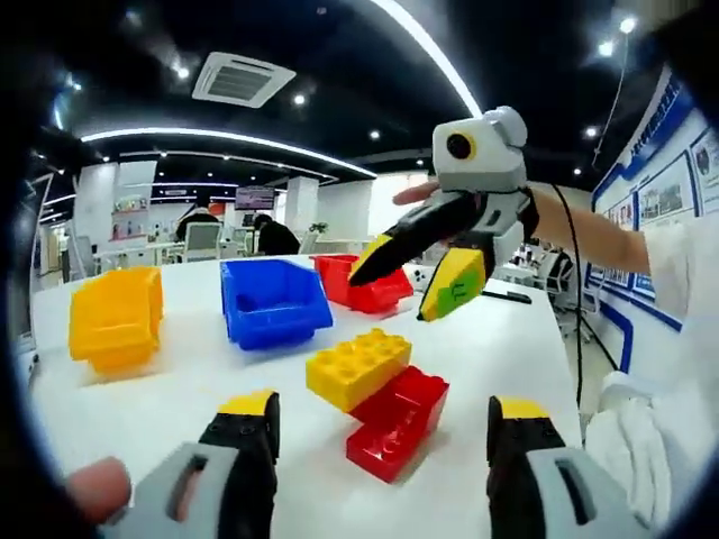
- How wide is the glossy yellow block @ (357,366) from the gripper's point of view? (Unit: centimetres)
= 3.5
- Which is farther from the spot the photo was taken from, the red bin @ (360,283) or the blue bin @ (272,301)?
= blue bin
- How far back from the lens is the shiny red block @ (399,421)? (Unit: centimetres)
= 11.5
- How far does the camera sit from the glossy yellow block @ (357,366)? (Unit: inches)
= 4.6
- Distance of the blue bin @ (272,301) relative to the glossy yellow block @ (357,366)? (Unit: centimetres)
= 27.7
